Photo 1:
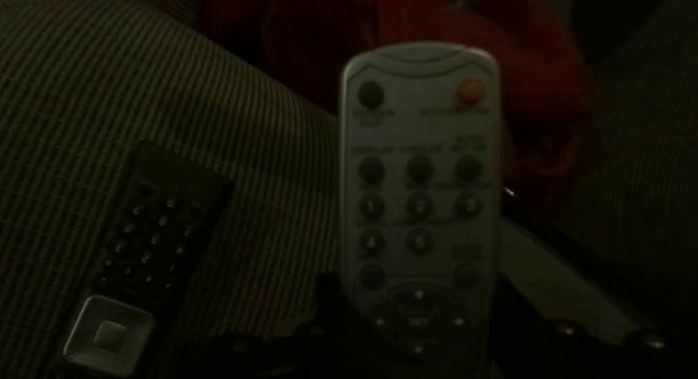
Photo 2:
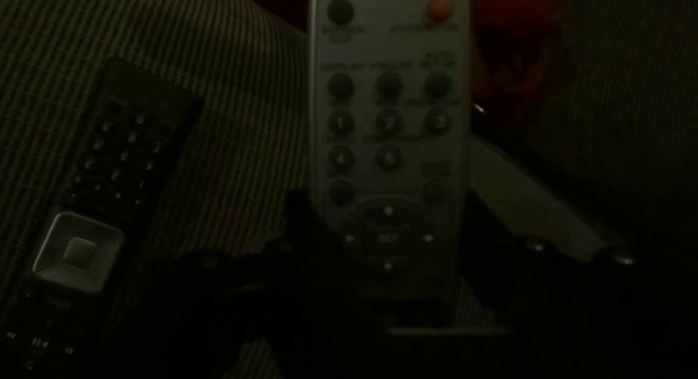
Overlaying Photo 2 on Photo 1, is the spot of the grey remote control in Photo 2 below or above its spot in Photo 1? Above
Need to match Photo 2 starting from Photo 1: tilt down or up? Down
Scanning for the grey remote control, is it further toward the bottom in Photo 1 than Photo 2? Yes
